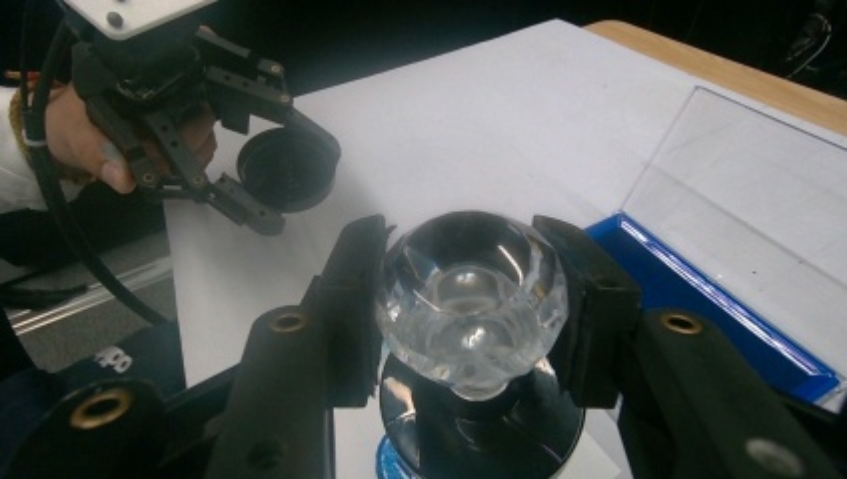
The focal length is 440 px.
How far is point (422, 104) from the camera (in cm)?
42.7
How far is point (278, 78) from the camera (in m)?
0.27
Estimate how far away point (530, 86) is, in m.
0.44
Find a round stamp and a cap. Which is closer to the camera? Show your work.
Round stamp: at (470, 300), depth ≈ 7.9 cm
Cap: at (290, 168), depth ≈ 24.9 cm
Comparison: 7.9 < 24.9
Answer: round stamp
